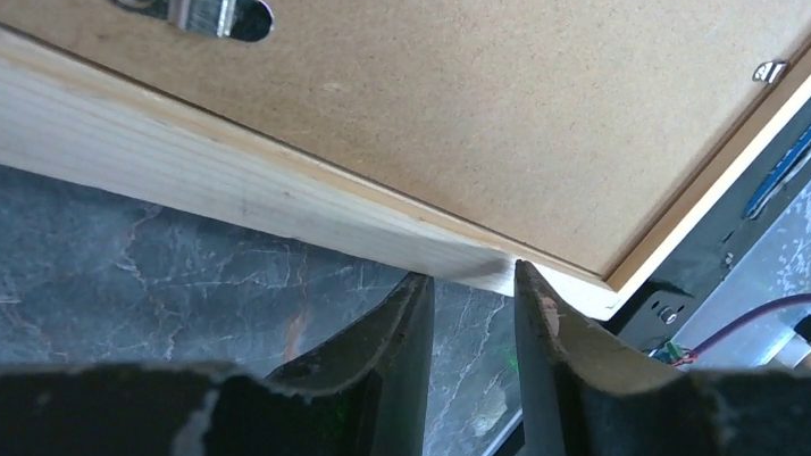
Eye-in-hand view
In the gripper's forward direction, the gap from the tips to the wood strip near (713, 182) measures six centimetres.
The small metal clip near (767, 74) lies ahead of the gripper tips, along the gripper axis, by eight centimetres.
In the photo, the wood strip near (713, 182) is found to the right of the gripper.
